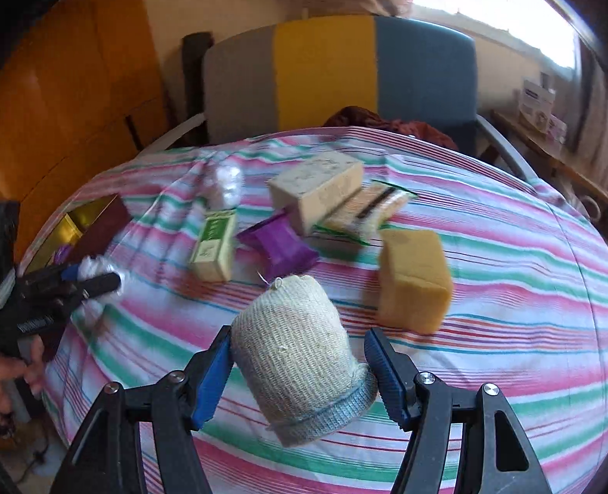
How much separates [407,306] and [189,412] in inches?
5.29

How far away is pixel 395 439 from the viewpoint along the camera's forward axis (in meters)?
0.108

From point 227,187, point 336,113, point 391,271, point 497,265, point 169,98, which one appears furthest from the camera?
point 169,98

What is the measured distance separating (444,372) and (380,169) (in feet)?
0.880

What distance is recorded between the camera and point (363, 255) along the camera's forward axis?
221 millimetres

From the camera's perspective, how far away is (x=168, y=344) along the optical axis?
0.168 metres

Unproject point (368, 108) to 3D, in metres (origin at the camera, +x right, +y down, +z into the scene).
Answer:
(0.228, -0.494, 0.721)

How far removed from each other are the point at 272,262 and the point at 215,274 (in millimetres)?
55

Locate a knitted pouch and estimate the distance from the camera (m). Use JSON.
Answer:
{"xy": [298, 356], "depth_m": 0.088}

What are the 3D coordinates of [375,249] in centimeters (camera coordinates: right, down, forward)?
(6.9, 0.2, 22.5)

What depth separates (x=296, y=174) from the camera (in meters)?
0.237

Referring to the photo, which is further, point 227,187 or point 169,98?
point 169,98

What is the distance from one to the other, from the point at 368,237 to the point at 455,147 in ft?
1.998

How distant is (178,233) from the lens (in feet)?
0.836

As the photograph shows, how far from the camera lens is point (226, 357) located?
97mm

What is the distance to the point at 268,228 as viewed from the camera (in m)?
0.205

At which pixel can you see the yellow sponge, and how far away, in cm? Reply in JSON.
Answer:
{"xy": [412, 280], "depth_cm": 13.4}

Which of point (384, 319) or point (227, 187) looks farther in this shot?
point (227, 187)

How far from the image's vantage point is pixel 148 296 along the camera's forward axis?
8.01 inches
